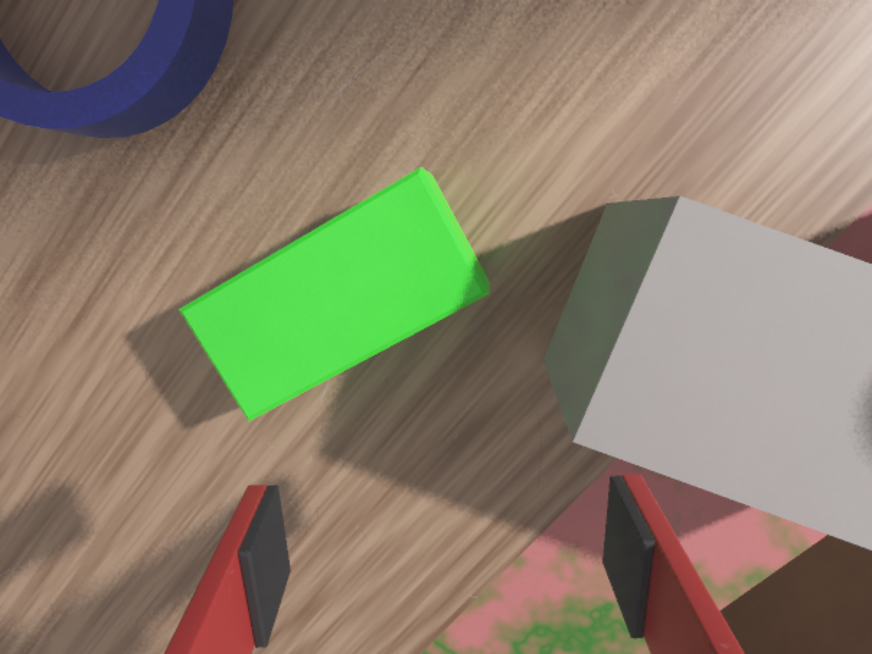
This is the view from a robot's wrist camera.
> tool tip to the block at (810,389), in tool frame
Tell me briefly.
About 0.078m to the right, 0.023m up and 0.015m forward.
> For alignment with the block at (337,294), would you move the gripper left or right? Answer in a sentence.
I'm going with left.
> how far is the point at (534,405) away from the gripper tips
Tell me briefly.
About 0.098m.
